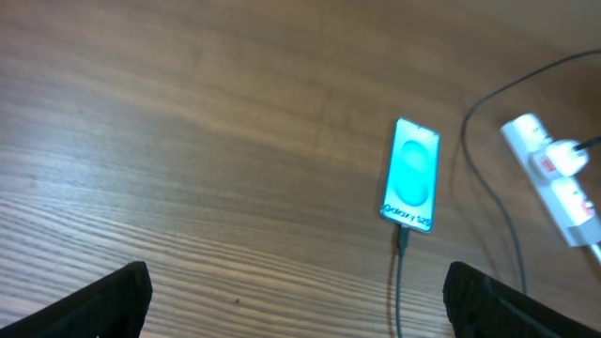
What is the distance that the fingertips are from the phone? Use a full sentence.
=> Measured from the fingertips, the phone is 321 millimetres away.
